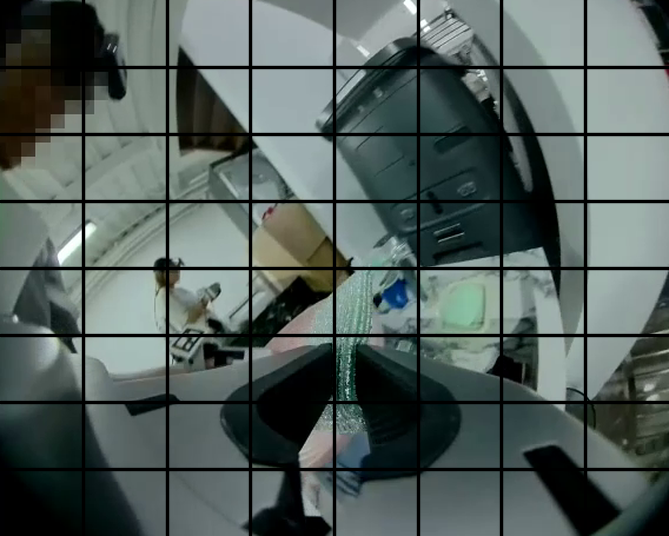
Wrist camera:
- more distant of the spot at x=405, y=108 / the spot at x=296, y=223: spot at x=296, y=223
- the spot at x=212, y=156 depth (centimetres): 202
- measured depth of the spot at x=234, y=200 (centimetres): 140
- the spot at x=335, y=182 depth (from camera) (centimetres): 84
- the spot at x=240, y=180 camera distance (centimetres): 141
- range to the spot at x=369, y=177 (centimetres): 63
